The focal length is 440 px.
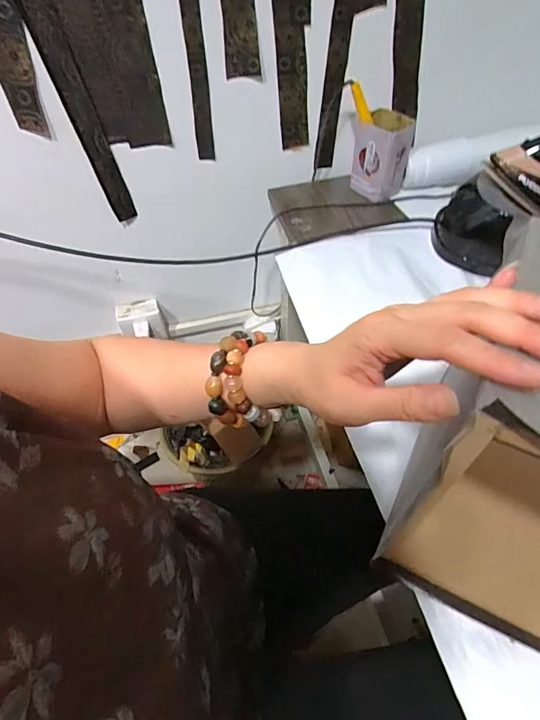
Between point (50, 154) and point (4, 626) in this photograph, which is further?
point (50, 154)

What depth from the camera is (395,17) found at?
59.8 cm

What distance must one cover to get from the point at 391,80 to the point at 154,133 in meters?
0.374

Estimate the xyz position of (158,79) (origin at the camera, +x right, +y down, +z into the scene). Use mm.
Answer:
(-156, -392, 612)

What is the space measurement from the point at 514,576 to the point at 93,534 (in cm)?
35.8

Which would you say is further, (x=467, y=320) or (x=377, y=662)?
(x=377, y=662)

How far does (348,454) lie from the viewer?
1.200 meters

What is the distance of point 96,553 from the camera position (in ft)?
0.754

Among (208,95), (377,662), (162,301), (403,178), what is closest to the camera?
(377,662)

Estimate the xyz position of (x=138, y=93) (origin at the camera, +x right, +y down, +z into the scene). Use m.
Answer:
(-0.189, -0.386, 0.632)

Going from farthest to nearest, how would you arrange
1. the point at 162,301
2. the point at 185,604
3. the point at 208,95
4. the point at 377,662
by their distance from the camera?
1. the point at 162,301
2. the point at 208,95
3. the point at 377,662
4. the point at 185,604

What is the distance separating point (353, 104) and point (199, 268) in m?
0.380

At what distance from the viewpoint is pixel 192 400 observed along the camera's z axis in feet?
1.180

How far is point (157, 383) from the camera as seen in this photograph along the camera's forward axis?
36.1cm

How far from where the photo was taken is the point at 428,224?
66.0cm

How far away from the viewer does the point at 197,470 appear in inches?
36.95

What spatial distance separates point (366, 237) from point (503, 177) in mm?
192

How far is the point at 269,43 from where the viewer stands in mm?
594

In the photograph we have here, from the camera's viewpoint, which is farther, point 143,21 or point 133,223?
point 133,223

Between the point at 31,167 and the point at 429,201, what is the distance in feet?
2.076

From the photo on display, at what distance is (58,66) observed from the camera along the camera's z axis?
57.2cm

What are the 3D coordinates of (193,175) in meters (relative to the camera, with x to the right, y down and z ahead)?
(-0.127, -0.306, 0.725)

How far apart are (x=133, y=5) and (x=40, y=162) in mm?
252
